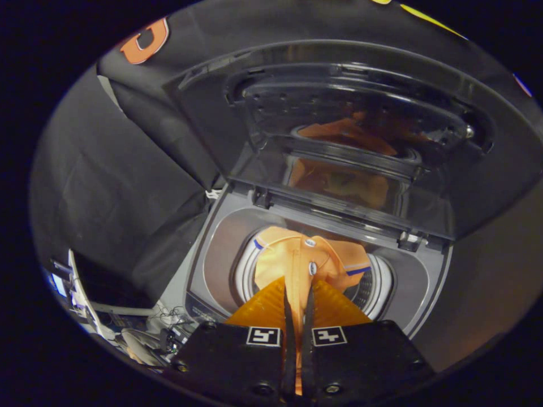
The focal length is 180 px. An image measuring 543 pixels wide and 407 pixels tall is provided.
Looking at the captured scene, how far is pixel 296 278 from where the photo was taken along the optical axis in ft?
0.40

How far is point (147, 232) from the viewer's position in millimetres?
874

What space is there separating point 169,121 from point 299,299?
84.5cm

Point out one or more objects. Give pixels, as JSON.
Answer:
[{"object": "pale wall panel", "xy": [505, 271]}, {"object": "grey top-loading washing machine", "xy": [219, 266]}, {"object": "monitor", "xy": [59, 284]}, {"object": "perforated steel drum", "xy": [373, 294]}, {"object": "orange garment", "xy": [296, 261]}]

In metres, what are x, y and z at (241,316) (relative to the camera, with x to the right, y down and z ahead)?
(-0.020, 0.072, 0.083)

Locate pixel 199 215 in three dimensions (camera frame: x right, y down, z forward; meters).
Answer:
(-0.503, 0.089, 1.191)

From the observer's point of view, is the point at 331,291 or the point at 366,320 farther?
the point at 331,291

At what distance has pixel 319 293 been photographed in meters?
0.11

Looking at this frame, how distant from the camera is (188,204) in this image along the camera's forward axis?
1074 mm

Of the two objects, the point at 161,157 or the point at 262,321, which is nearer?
the point at 262,321

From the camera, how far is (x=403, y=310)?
14.2cm

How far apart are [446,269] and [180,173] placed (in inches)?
43.74

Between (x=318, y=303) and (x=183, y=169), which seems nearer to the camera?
(x=318, y=303)

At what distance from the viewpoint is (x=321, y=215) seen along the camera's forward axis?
222 millimetres

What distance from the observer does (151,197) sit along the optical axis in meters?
0.82

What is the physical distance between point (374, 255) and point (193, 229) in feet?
3.94

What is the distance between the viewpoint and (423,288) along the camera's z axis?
0.13 metres

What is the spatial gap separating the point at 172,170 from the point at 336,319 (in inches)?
40.14
